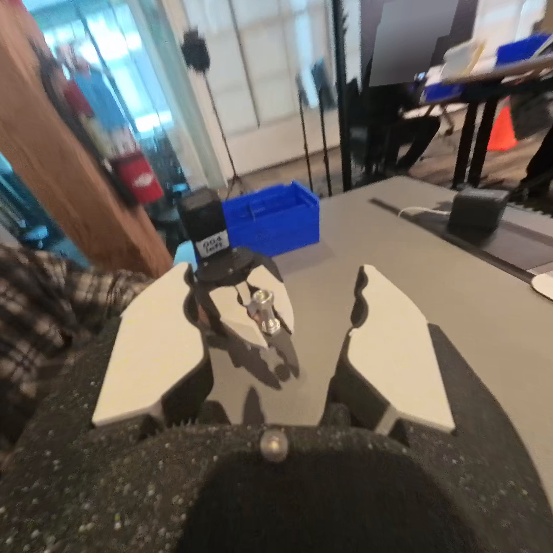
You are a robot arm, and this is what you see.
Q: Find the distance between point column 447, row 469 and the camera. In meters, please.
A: 0.049 meters
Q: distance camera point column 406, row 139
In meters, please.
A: 2.190 meters
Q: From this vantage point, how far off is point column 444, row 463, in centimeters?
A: 5.0 centimeters
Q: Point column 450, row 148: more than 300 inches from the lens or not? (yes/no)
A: no
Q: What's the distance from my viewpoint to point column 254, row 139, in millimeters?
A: 4559 millimeters
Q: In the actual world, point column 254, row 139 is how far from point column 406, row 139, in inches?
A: 124.2 inches
